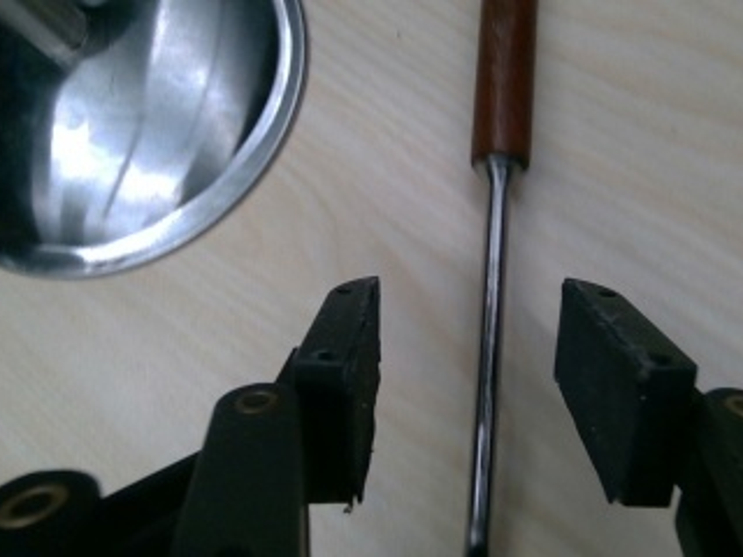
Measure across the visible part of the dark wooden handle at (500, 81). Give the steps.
Real size ≈ 1.7 cm
Opposite edges: (477, 81), (533, 83)
Apparent size = √((533 − 477)² + (83 − 81)²) = 56 px
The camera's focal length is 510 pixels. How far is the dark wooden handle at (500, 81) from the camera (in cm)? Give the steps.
Depth = focal length × real size ÷ apparent size = 510 × 1.7 ÷ 56 = 15.5 cm
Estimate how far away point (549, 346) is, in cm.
15.0
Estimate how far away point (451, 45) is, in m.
0.173
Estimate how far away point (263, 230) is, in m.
0.165
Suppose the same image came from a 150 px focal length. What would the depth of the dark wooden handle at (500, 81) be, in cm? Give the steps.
Depth = focal length × real size ÷ apparent size = 150 × 1.7 ÷ 56 = 4.6 cm
